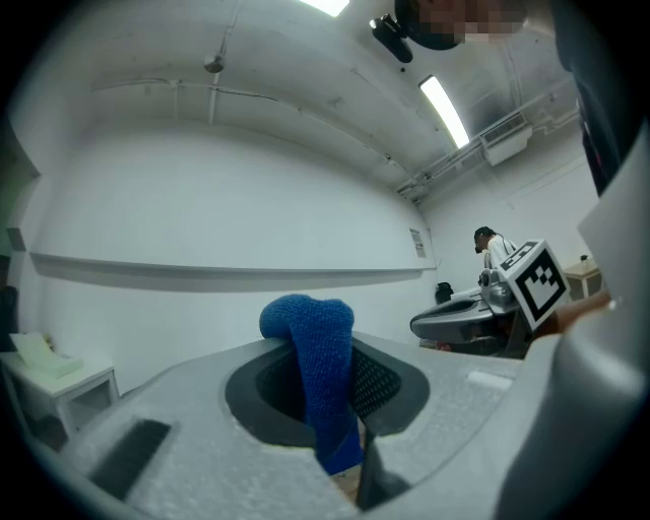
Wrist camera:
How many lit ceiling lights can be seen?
Two lights

Calculate the distance from the blue cloth at [309, 349] to the point at [429, 334]. Measure in m. Answer in a sentence.
That's roughly 0.17 meters.

How far does the camera sit from the point at [399, 183] (m)? Tell me briefly.
2.70 meters.

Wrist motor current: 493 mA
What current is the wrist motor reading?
The wrist motor current reads 493 mA.

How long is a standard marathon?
A standard marathon is about 42.2 kilometres long.

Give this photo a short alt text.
Blue cloth draped over a grey gripper

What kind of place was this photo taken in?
It was taken indoors, in a plain room with white walls.

